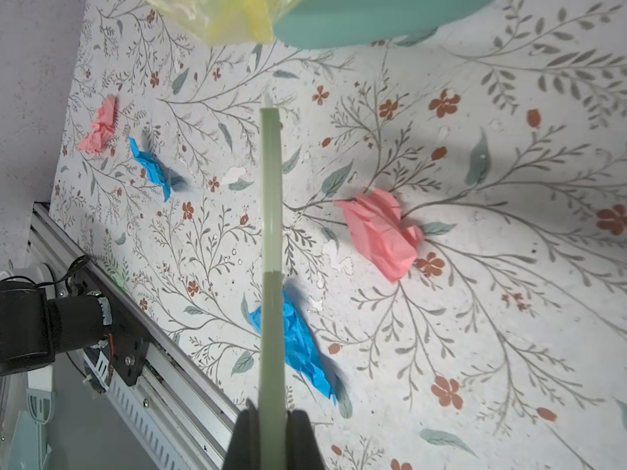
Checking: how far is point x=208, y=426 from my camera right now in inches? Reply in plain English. I'd say 12.8 inches.
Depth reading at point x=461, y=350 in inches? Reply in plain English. It's roughly 8.5 inches from the lens.
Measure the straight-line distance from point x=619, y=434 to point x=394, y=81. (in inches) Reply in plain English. Somewhere around 8.7 inches.
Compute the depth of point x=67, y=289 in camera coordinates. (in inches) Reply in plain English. Its depth is about 17.7 inches.
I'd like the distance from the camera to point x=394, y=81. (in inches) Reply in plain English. About 9.6 inches.
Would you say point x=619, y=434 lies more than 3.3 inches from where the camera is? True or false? true
